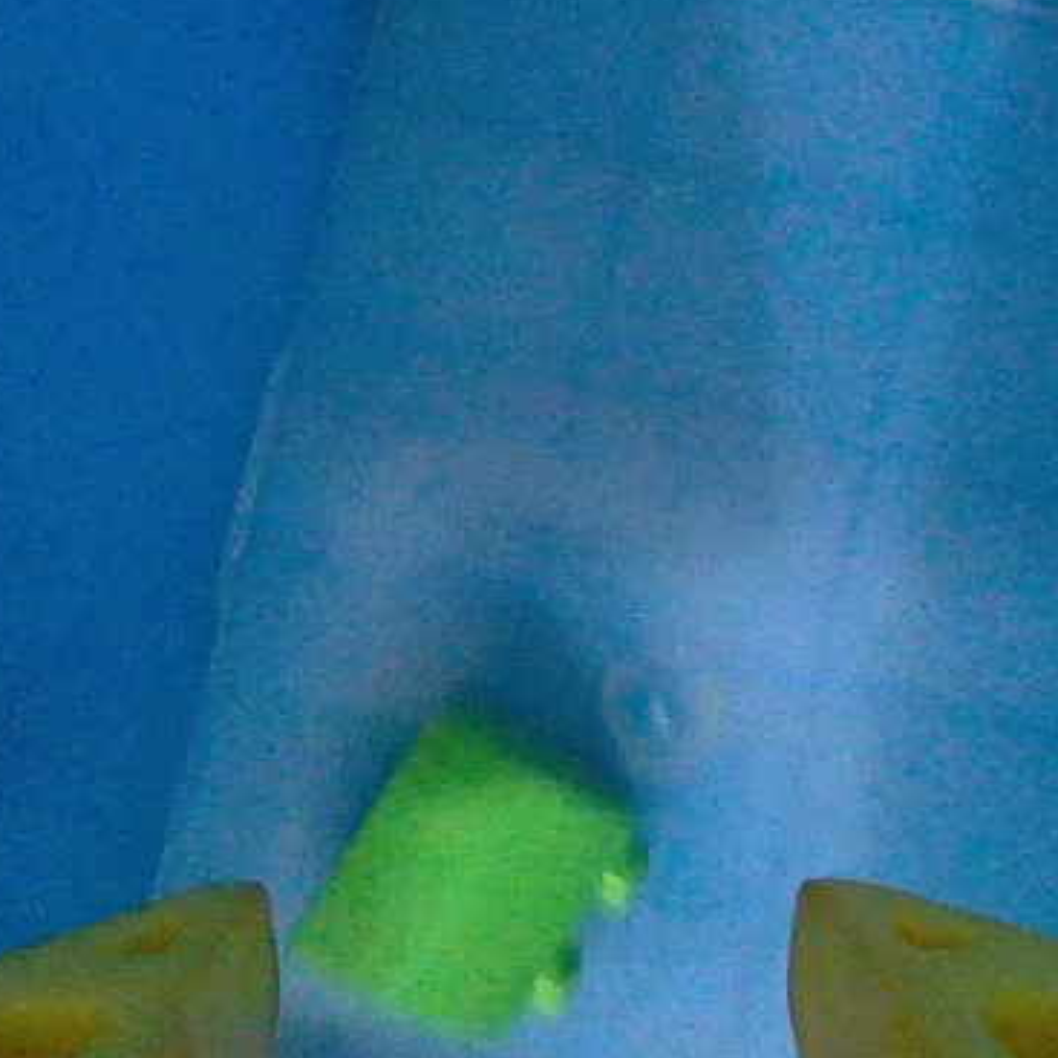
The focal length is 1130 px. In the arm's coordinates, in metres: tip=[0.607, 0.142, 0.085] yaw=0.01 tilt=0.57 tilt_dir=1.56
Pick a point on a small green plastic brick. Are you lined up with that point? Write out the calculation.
Small green plastic brick: pixel (462, 895)
Going straight down, the gripper lands at: (527, 864)
Error right in the picture ≈ -0.008 m
Error up in the picture ≈ -0.004 m
Picture right, in the arm's axes = (cos(yaw), sin(yaw)) = (cos(0.01), sin(0.01)) = (1.000, 0.010)
Picture up, in the arm's axes = (-sin(yaw), cos(yaw)) = (-0.010, 1.000)
Move = error right × picture right + error up × picture up = -0.008 × (1.000, 0.010) + (-0.004) × (-0.010, 1.000) = (-0.008, -0.004) m
New position = tip + move = (0.607, 0.142) + (-0.008, -0.004) = (0.599, 0.138) m
Distance to move = √((-0.008)² + (-0.004)²) = 0.009 m
Lined up (within 0.02 m)? 0.009 < 0.02, so yes
